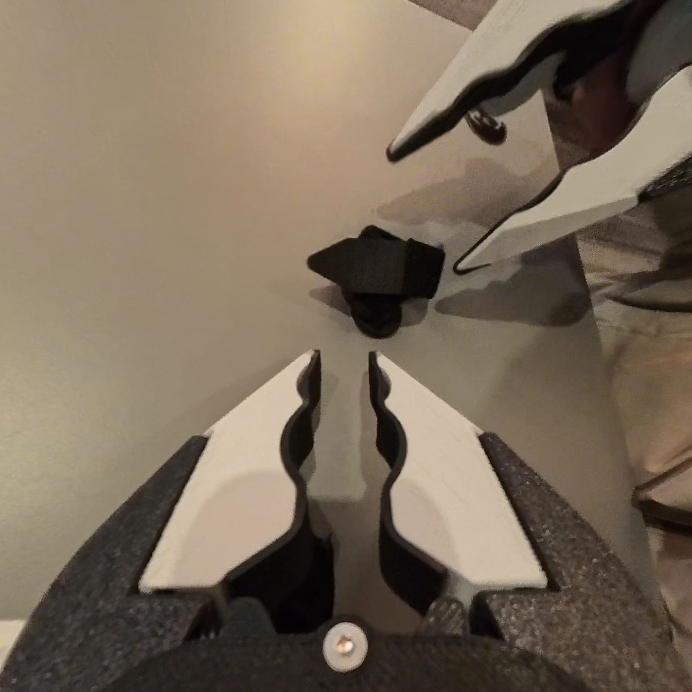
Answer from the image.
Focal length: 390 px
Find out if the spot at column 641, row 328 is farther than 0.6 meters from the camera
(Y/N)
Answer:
N
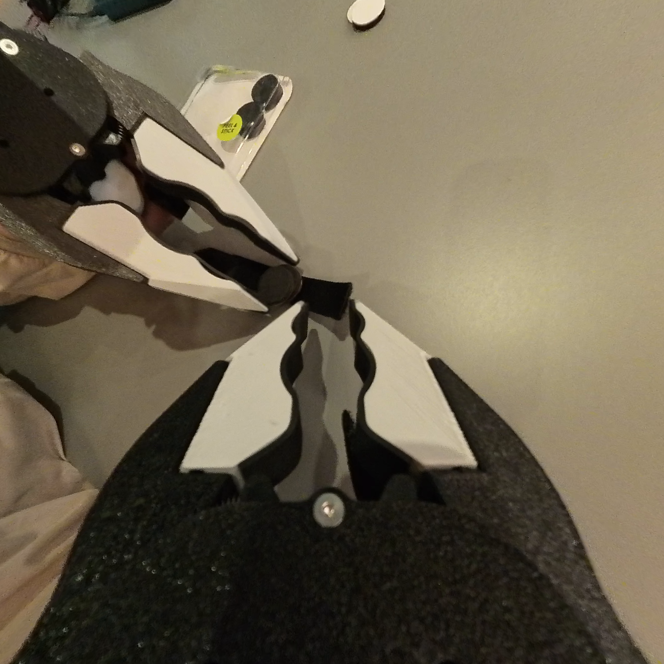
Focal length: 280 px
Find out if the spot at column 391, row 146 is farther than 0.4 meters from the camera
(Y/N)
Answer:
N
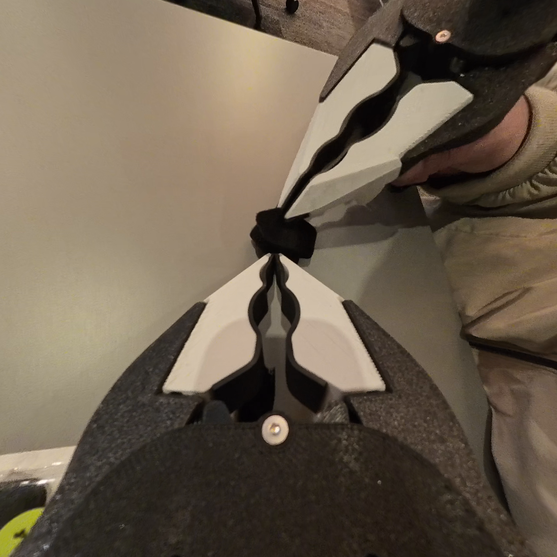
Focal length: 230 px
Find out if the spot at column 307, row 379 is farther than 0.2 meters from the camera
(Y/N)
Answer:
N
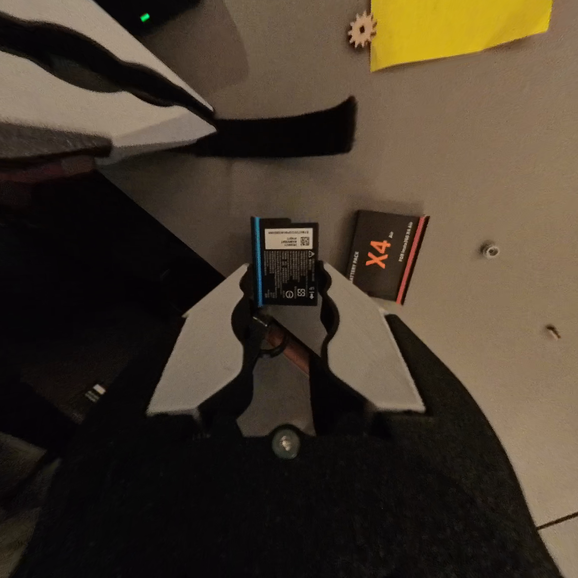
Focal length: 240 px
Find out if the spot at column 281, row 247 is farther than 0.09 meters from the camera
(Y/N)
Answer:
Y
